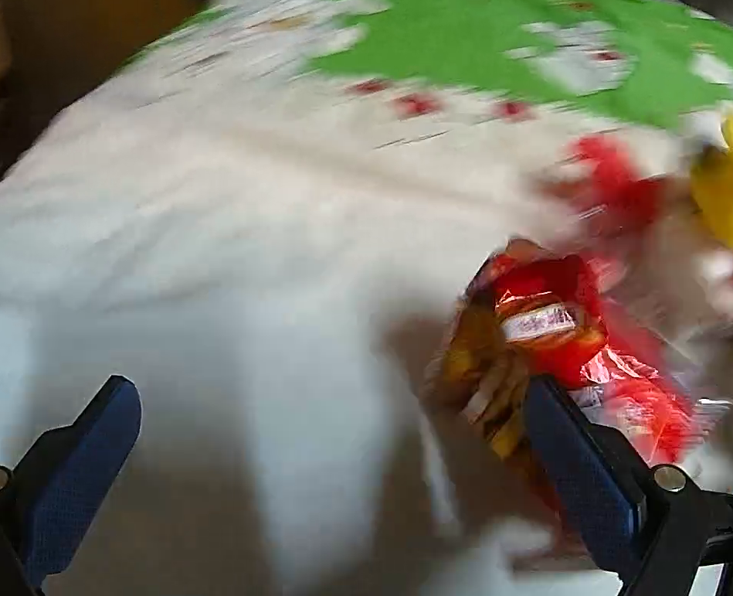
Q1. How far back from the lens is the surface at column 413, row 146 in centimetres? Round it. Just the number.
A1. 27

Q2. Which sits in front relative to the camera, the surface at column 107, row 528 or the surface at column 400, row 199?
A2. surface at column 107, row 528

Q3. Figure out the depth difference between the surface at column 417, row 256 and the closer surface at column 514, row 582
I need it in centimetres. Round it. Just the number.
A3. 8

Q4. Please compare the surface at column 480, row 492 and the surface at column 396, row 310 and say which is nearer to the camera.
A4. surface at column 480, row 492

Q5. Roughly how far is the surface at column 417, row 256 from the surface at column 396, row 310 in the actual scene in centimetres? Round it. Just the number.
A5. 3

